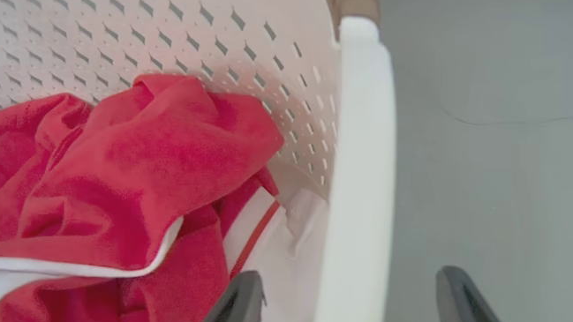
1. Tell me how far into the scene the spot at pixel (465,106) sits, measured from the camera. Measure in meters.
Around 0.261 m
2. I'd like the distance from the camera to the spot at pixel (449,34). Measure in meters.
Around 0.276 m
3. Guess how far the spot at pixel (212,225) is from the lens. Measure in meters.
Around 0.169 m
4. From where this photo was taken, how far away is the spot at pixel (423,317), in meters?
Around 0.224 m
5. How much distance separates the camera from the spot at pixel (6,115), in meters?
Around 0.237 m
